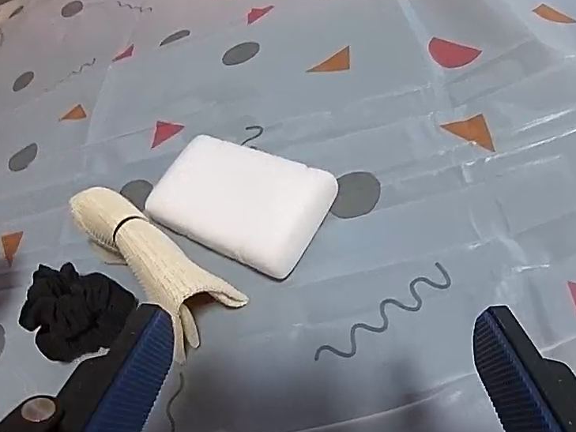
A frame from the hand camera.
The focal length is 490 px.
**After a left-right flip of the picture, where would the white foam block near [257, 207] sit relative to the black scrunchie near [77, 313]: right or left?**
left

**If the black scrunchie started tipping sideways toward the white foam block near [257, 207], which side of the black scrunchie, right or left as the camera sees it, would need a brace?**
right

